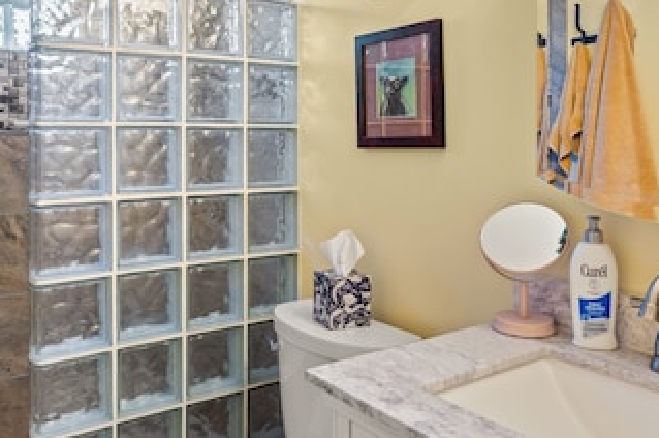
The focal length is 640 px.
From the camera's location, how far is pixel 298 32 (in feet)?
6.77

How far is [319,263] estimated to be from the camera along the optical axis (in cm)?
207

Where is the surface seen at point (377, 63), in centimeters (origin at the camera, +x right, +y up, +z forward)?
(13, 44, 178)

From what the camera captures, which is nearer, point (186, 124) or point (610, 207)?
point (610, 207)

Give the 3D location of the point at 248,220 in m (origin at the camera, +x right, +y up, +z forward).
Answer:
(-0.26, 0.00, 2.02)

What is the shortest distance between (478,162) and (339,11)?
698 mm

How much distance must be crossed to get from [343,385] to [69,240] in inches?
37.8

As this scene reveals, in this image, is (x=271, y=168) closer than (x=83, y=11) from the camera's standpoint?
No

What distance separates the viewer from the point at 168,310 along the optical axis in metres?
1.88

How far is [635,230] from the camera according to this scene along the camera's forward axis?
125 centimetres

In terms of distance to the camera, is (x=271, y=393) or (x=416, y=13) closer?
(x=416, y=13)

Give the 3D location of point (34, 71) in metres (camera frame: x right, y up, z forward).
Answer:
(-0.75, 0.38, 1.57)

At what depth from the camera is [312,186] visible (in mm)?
2058

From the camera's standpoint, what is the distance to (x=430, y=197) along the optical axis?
5.49 ft

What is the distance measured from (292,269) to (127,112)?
75 centimetres

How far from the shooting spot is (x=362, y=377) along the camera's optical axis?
1.12 meters

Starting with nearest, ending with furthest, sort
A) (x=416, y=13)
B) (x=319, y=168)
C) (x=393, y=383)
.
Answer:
(x=393, y=383)
(x=416, y=13)
(x=319, y=168)

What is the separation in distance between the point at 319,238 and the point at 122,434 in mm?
793

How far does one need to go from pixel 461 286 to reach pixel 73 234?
1.02 metres

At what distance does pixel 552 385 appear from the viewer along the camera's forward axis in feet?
4.00

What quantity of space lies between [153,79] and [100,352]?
0.76 meters

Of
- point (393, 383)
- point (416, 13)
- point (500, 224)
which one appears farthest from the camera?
point (416, 13)

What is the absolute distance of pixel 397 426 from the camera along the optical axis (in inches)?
38.2
